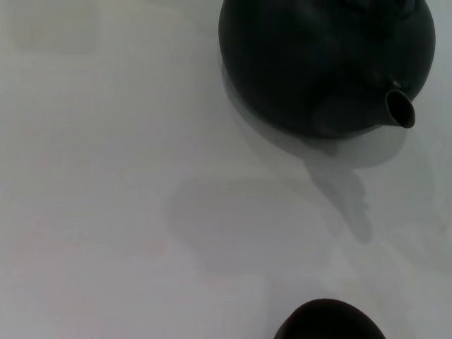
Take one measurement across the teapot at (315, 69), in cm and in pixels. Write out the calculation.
Real size ~ 11.5 cm
Edge pixels: (226, 69), (429, 69)
Size in pixels = 429 - 226 = 203 px
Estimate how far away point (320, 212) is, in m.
0.24
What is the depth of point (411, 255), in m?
0.24
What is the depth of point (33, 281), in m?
0.18
